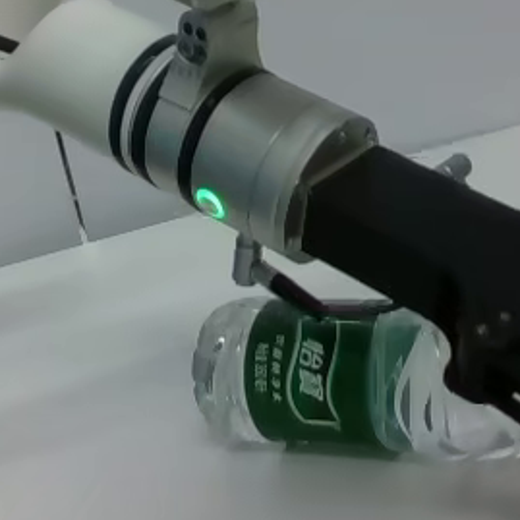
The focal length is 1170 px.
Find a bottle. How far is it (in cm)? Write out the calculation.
Position in the image: (281, 375)
Opposite edges: (366, 445), (375, 318)
Size in pixels = sqrt((375 - 366)^2 + (445 - 318)^2) = 127 px
Physical size: about 4.9 cm
Distance from the camera = focal length * physical size / size in pixels = 1170 * 4.9 / 127 = 45.1 cm
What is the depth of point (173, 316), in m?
0.669
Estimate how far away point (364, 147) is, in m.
0.395
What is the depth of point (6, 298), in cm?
76.1
